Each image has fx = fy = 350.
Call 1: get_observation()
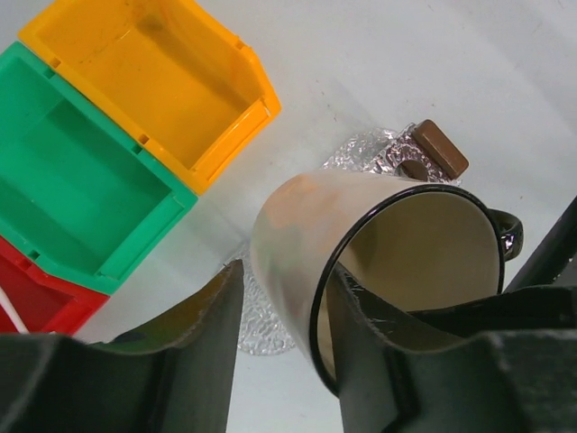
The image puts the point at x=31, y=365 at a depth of 0.033 metres.
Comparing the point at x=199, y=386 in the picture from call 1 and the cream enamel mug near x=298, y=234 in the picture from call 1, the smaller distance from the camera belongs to the point at x=199, y=386 in the picture from call 1.
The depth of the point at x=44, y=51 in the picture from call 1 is 0.275 metres.
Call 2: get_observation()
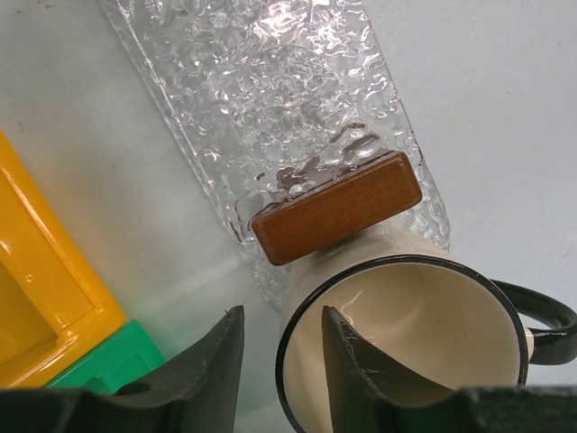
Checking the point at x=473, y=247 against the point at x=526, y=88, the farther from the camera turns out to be the point at x=473, y=247.
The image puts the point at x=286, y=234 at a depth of 0.127 metres.
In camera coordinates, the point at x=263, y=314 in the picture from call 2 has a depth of 0.235 metres.
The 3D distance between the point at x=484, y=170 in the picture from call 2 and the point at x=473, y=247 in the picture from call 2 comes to 0.048 metres.
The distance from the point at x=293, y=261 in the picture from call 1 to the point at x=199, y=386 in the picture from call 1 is 0.067 metres.
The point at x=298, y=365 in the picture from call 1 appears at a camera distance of 0.380 metres.
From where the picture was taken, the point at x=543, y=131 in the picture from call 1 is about 0.430 metres away.
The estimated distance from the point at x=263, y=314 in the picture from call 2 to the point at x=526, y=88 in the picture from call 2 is 0.204 metres.
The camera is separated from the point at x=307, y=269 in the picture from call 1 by 0.120 metres.
